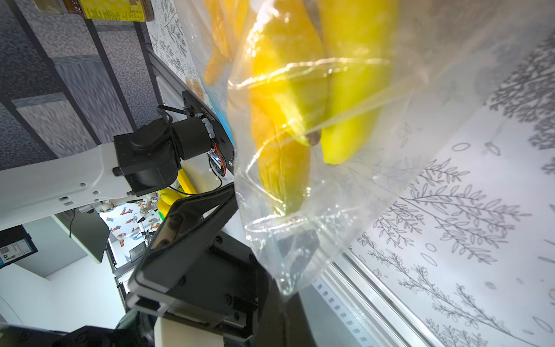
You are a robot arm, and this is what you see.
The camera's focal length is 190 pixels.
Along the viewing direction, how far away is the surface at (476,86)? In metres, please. 0.095 m
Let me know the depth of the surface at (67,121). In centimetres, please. 47.0 cm
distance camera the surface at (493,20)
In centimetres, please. 8.4 cm
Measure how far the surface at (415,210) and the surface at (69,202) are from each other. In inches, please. 15.2 in
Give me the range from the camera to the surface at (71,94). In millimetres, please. 448 mm
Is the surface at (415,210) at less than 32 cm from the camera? Yes
